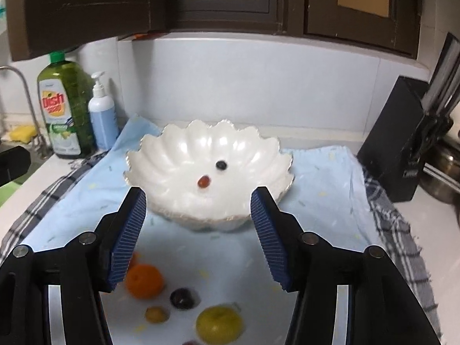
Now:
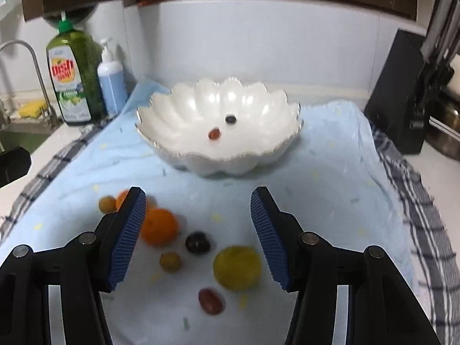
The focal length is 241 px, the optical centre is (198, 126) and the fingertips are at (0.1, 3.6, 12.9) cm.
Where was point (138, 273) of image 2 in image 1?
[125, 323]
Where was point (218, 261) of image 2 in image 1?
[201, 321]
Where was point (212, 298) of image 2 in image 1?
out of view
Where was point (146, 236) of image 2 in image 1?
[132, 289]
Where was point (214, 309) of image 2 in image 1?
out of view
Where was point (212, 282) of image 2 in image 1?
[194, 337]
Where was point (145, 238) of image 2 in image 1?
[131, 290]
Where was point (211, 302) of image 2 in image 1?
out of view
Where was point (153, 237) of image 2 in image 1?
[138, 291]
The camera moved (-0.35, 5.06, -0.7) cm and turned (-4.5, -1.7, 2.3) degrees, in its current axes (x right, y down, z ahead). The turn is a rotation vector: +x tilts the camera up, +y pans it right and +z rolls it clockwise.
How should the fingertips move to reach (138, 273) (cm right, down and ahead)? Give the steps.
In image 1: (125, 323)
Lens distortion: too large to triangulate
Depth by eye ≈ 22.5 cm
Right of the camera ≈ -6.6 cm
Down from the camera ≈ 16.2 cm
From the fingertips = (right, down, depth) - fingertips = (-6.6, 16.2, 22.5) - (0.1, 3.6, 12.9) = (-6.7, 12.6, 9.6) cm
Between the fingers? no
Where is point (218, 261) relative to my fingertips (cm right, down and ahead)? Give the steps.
In image 1: (201, 321)
Lens distortion: too large to triangulate
Depth by eye ≈ 20.5 cm
Right of the camera ≈ 2.0 cm
Down from the camera ≈ 12.9 cm
From the fingertips = (right, down, depth) - fingertips = (2.0, 12.9, 20.5) - (0.1, 3.6, 12.9) = (1.9, 9.3, 7.6) cm
Between the fingers? no
